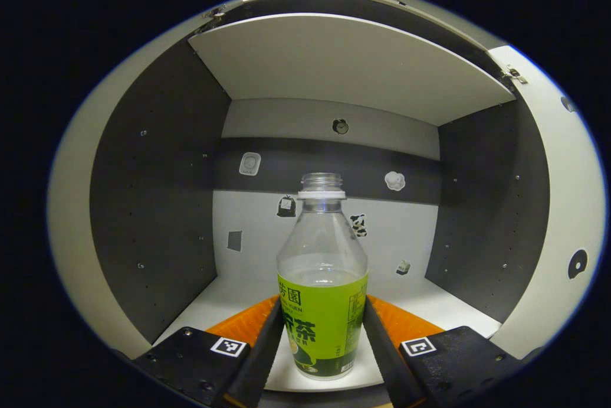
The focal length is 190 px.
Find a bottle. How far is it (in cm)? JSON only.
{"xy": [321, 255], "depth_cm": 10.6}
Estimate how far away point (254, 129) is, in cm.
31.3
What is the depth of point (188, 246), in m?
0.23
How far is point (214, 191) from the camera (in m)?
0.31
